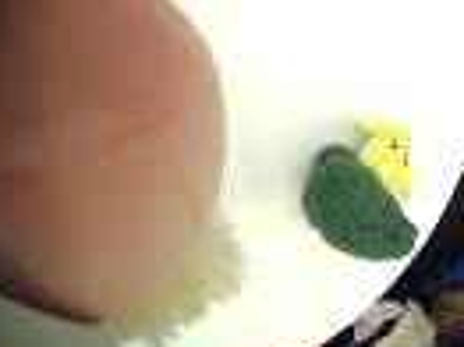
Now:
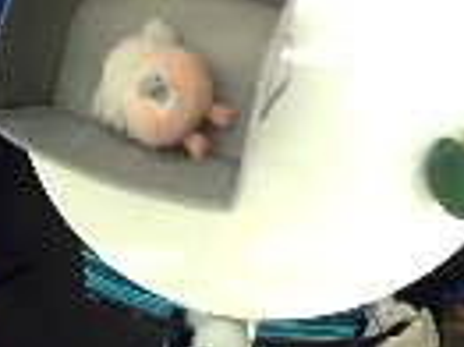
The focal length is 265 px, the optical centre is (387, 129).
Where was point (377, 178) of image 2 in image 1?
[238, 229]
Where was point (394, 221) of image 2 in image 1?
[287, 274]
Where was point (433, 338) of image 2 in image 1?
[427, 327]
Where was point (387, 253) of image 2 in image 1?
[294, 310]
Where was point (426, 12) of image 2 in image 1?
out of view
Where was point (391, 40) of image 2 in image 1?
[203, 25]
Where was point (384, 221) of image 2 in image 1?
[272, 277]
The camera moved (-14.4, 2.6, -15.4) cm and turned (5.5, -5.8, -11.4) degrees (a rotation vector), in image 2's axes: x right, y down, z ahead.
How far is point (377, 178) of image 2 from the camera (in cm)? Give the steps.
Same point in image 1: (238, 229)
Lens distortion: too large to triangulate
Depth ≈ 42.1 cm
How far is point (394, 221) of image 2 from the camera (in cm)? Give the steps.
Same point in image 1: (287, 274)
Lens distortion: too large to triangulate
Depth ≈ 44.3 cm
